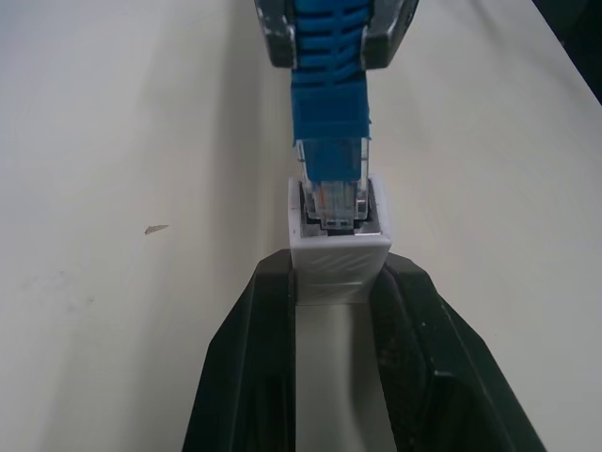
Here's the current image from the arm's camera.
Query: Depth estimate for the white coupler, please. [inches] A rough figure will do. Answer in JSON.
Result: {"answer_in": 3}
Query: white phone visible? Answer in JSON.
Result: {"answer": false}
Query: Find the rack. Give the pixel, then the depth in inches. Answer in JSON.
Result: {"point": null, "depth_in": null}
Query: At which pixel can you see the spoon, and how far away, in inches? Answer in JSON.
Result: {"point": null, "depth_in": null}
